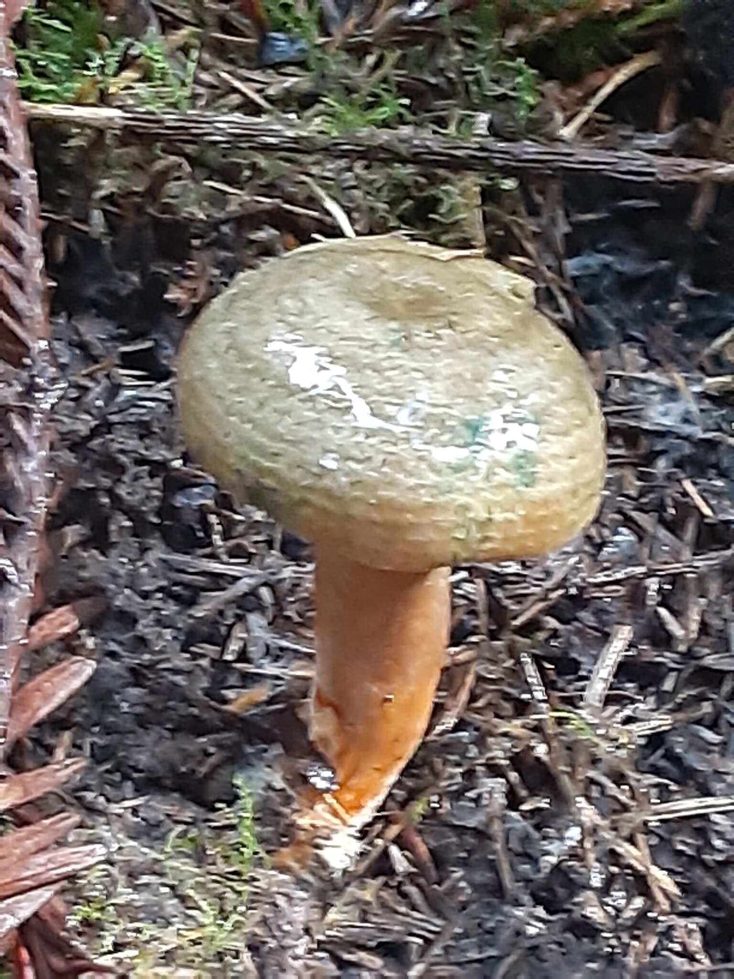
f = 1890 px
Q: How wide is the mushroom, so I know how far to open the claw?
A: 4.5 cm
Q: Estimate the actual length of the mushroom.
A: 6.5 cm
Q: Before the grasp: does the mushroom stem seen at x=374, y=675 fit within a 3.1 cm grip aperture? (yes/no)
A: yes
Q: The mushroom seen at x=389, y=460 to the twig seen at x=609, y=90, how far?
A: 9.0 cm
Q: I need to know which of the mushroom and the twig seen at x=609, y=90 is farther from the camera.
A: the twig
